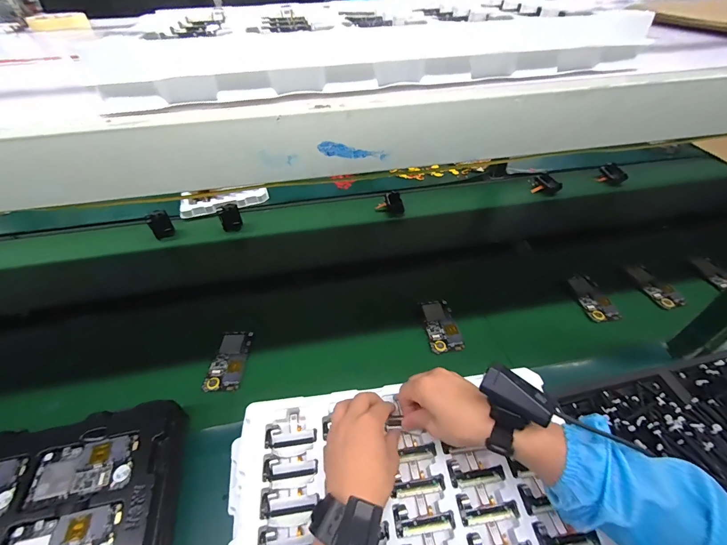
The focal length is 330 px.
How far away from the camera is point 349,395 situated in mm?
478

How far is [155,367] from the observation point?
0.605m

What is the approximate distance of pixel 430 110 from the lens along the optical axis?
9.60 inches

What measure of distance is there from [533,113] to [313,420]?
17.18 inches

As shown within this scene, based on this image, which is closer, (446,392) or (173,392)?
(446,392)

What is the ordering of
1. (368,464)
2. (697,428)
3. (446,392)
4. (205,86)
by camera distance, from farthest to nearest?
1. (697,428)
2. (446,392)
3. (368,464)
4. (205,86)

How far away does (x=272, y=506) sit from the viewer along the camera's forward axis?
1.291 feet

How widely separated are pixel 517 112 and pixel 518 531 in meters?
0.431

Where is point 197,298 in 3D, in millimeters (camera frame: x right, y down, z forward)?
(-361, 56, 718)

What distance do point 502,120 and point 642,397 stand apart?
51.3 centimetres

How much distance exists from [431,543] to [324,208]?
2.701 feet

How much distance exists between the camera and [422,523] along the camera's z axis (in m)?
0.384

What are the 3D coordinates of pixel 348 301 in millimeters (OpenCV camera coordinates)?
(-33, 61, 699)

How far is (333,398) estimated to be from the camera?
0.481 m

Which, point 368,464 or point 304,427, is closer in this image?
point 368,464

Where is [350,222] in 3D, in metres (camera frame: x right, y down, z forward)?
(-0.040, -0.154, 1.006)

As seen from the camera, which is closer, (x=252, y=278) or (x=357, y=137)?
(x=357, y=137)

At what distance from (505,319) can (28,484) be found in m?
0.763

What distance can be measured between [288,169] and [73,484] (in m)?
0.505

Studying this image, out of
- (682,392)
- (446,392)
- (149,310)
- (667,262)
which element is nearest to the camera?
(446,392)

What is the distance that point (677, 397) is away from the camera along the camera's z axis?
0.503 metres

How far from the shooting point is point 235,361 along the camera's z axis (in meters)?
0.611

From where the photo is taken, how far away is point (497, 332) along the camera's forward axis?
631 mm
